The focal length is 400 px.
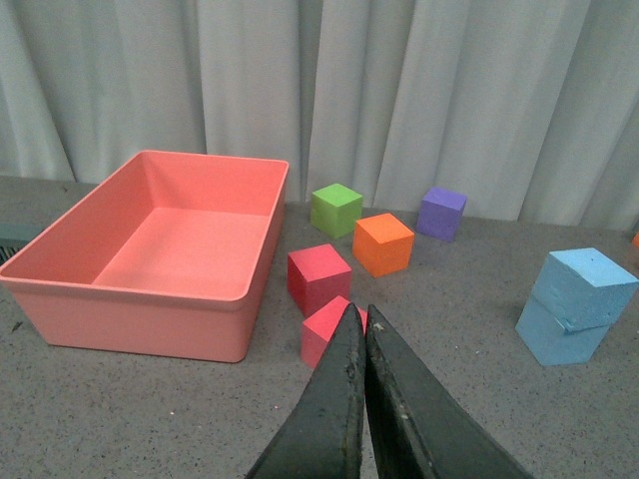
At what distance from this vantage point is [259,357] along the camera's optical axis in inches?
17.29

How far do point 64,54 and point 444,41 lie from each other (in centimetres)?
61.4

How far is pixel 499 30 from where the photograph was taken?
1.860 ft

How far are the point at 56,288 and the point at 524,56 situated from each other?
26.17 inches

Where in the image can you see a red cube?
[327,330]

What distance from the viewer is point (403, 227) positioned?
566 millimetres

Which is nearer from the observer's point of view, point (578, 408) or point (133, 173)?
point (578, 408)

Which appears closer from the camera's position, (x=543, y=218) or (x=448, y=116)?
(x=448, y=116)

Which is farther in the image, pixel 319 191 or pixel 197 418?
pixel 319 191

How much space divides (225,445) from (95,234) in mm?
331

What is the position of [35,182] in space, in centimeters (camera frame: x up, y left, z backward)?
(12.3, 55.0, -76.5)

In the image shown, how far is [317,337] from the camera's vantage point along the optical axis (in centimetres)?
39.7

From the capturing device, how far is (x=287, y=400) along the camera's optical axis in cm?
39.6

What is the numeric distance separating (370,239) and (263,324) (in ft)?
0.607

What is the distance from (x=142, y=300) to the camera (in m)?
0.373

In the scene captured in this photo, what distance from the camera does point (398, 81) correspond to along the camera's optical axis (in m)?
0.624

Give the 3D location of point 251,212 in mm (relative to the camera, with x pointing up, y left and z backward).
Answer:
(57, 116, -685)

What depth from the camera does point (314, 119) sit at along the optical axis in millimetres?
647
